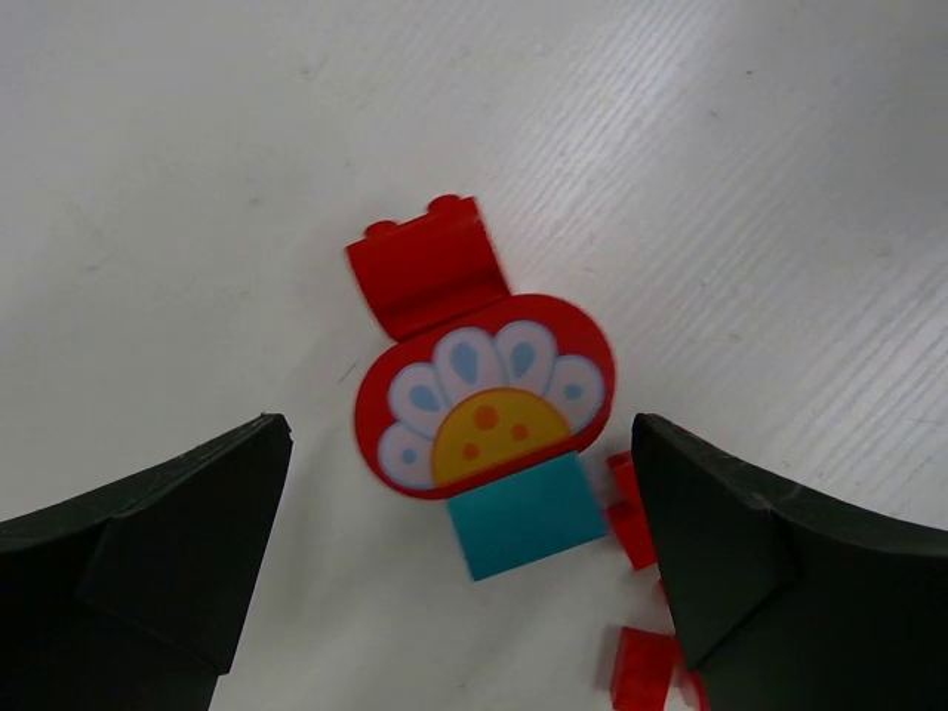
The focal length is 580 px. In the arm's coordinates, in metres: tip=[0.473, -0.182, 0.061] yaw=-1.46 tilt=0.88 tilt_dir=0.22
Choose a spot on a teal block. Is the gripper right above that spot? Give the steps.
Teal block: pixel (538, 511)
Spot straight below the gripper: (455, 427)
Error right in the image ≈ 0.022 m
Error up in the image ≈ -0.016 m
Image right, in the arm's axes = (cos(yaw), sin(yaw)) = (cos(-1.46), sin(-1.46)) = (0.111, -0.994)
Image up, in the arm's axes = (-sin(yaw), cos(yaw)) = (0.994, 0.111)
Move = error right × image right + error up × image up = 0.022 × (0.111, -0.994) + (-0.016) × (0.994, 0.111) = (-0.013, -0.024) m
Goal = tip + move = (0.473, -0.182) + (-0.013, -0.024) = (0.460, -0.206) m
Length of the move = √((-0.013)² + (-0.024)²) = 0.027 m
Lined up (within 0.02 m)? 0.027 ≥ 0.02, so no
